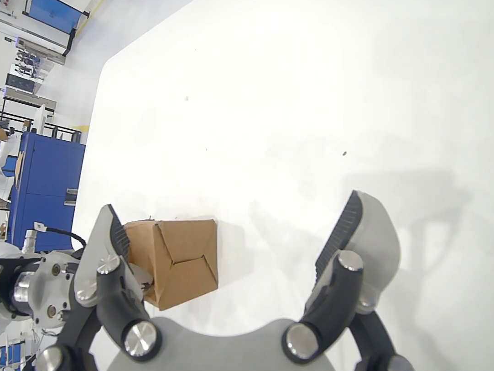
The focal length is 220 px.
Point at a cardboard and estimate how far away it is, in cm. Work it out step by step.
Position in the image: (177, 252)
Edges: (170, 221), (172, 306)
Size in pixels = √((172 − 170)² + (306 − 221)²) = 85 px
True size ≈ 8.3 cm
Distance from the camera = focal length × true size / size in pixels = 220 × 8.3 / 85 = 21.5 cm
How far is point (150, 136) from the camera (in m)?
0.41
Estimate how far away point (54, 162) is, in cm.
117.2
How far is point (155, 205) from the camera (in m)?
0.36
